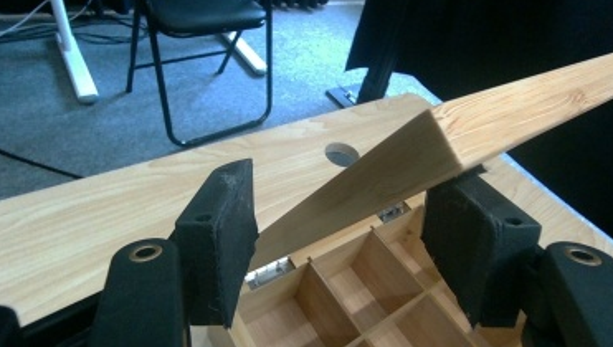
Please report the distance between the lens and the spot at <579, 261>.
Roughly 6.4 centimeters from the viewpoint.
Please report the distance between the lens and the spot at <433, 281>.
Roughly 36.8 centimeters from the viewpoint.
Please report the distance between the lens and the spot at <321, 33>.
Roughly 217.0 centimeters from the viewpoint.
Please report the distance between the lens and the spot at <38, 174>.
Roughly 107.2 centimeters from the viewpoint.
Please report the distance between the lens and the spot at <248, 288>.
Roughly 25.5 centimeters from the viewpoint.
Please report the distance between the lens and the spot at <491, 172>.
Roughly 53.6 centimeters from the viewpoint.
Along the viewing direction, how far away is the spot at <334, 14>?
Estimated at 241.8 centimeters.
